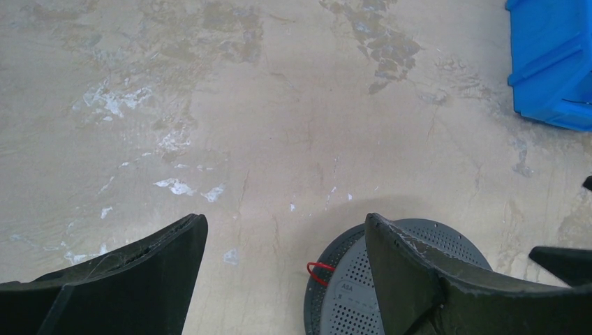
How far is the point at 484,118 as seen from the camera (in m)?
0.430

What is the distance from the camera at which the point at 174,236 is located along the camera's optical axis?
0.110 m

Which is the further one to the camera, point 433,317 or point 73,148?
point 73,148

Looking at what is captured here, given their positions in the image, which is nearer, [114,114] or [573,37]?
[114,114]

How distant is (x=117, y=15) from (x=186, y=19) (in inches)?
2.95

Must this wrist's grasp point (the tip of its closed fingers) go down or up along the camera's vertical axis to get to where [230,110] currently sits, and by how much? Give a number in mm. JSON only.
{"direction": "up", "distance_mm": 94}

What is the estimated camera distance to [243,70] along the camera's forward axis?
36.1 centimetres

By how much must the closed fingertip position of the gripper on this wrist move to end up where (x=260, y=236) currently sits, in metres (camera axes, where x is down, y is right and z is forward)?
(0.048, -0.037, 0.180)

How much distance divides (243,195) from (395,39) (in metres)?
0.303

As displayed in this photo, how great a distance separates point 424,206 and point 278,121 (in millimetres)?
214

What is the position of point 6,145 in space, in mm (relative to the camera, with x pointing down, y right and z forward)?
(-24, -287, 290)

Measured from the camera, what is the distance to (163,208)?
0.312 metres

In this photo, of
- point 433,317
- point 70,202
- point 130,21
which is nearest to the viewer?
point 433,317

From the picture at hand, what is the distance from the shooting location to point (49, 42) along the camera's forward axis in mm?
317

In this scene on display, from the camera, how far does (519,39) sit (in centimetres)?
45.5

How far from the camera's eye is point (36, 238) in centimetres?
28.2

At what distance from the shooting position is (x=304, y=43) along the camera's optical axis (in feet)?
1.269

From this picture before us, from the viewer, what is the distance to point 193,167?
1.071 ft

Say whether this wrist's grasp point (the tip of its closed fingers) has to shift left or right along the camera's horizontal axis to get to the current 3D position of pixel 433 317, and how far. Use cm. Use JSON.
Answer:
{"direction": "right", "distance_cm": 4.1}

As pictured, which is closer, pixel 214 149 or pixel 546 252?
pixel 546 252

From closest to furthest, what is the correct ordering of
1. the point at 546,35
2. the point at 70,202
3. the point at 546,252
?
the point at 546,252, the point at 70,202, the point at 546,35

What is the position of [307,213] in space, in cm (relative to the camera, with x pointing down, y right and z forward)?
(5.0, 0.8, 34.5)

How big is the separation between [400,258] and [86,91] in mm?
359

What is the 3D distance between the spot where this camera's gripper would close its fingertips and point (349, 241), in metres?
0.198

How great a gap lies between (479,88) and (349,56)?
20.5 cm

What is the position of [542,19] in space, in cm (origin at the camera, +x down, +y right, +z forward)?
(-21.2, 34.2, 41.9)

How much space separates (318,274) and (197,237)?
0.650 ft
